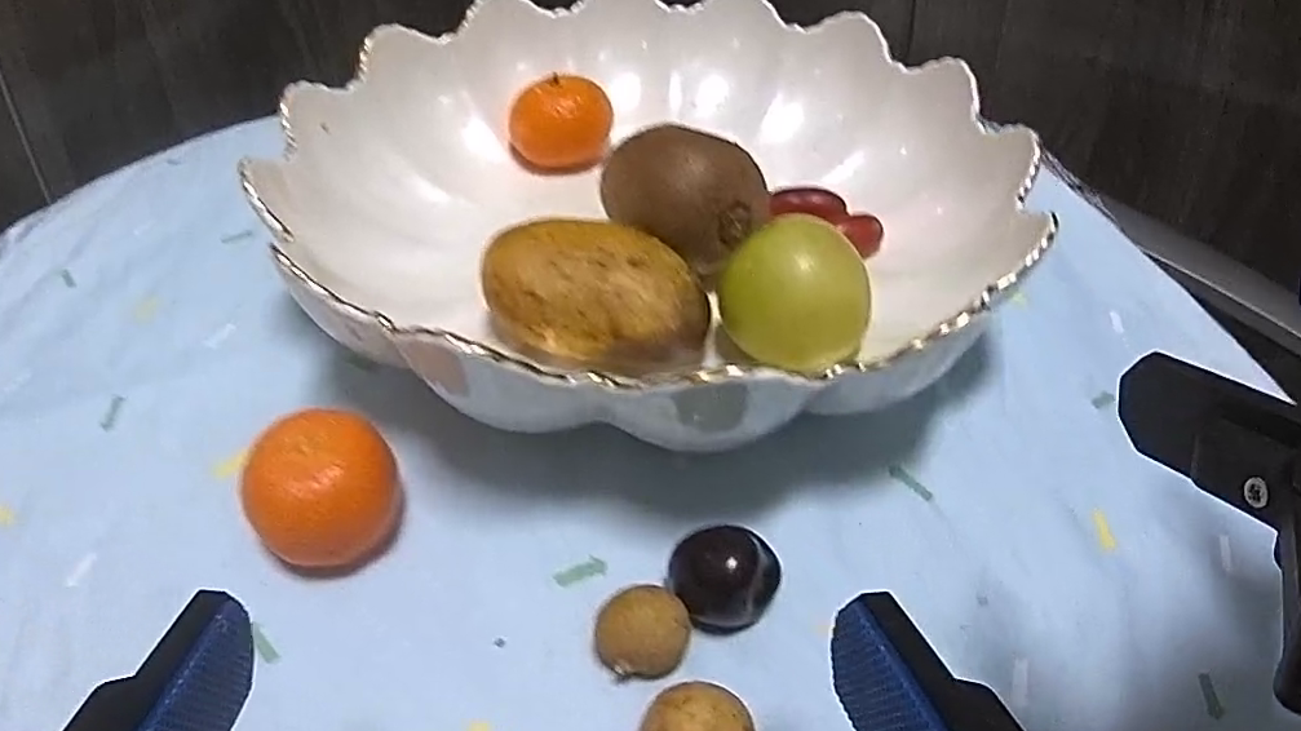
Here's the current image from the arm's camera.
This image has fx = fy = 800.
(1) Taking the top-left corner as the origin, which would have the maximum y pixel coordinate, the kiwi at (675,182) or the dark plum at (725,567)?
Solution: The dark plum.
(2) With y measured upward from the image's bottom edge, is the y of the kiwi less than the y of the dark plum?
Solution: No.
